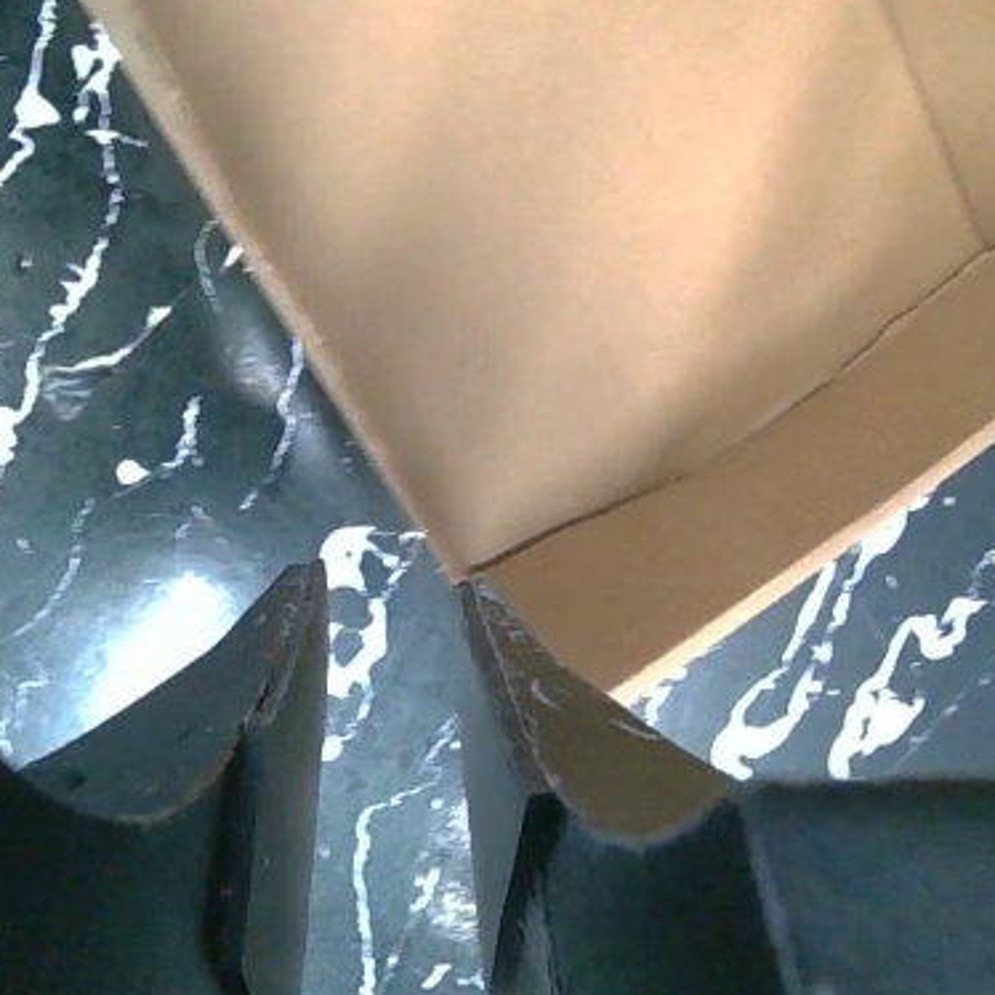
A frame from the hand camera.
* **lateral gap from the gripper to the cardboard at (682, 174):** 7.0 cm to the right
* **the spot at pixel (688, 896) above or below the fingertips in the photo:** below
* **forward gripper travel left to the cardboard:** 14.5 cm
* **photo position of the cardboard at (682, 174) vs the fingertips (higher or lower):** higher
